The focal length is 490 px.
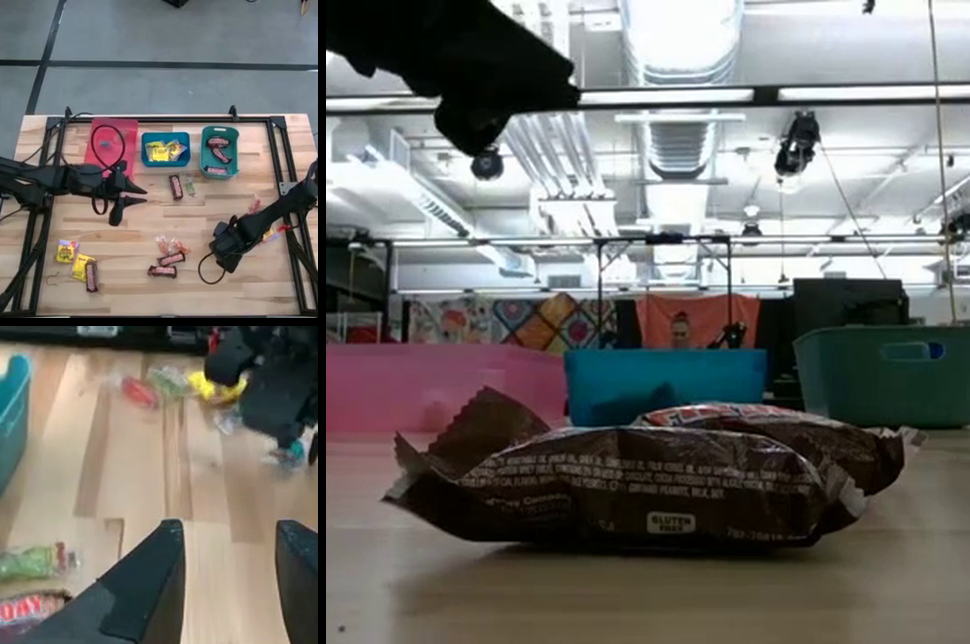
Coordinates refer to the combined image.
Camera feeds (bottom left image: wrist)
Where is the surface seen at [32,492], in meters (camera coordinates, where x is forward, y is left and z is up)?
(0.418, 0.107, -0.006)

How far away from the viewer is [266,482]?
44.4 centimetres

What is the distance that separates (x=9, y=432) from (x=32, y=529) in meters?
0.079

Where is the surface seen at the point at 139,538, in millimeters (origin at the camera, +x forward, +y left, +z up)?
(389, 15, -42)

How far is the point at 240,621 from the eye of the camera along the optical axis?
34.0 centimetres

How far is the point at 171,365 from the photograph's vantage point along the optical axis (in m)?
0.580

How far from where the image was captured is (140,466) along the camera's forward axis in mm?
449

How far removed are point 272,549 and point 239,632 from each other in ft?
0.267

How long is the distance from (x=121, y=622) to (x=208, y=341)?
22.67 inches

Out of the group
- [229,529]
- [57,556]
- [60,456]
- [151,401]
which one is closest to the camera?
[57,556]

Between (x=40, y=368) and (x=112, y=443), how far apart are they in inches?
6.26

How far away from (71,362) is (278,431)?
0.310 meters

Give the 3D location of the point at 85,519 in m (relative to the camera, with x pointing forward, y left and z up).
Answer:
(0.400, 0.059, -0.027)

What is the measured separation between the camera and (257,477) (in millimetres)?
447

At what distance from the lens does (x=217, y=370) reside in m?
0.432

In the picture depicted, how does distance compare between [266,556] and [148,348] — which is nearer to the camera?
[266,556]

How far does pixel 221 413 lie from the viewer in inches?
20.35

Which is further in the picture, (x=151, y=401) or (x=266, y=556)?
(x=151, y=401)

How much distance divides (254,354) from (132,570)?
377 millimetres

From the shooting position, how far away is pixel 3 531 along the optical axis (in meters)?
0.388

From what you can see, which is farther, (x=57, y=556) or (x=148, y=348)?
(x=148, y=348)

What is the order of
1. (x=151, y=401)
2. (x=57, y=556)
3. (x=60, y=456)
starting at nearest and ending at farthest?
(x=57, y=556) < (x=60, y=456) < (x=151, y=401)

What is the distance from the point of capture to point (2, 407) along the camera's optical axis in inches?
18.12
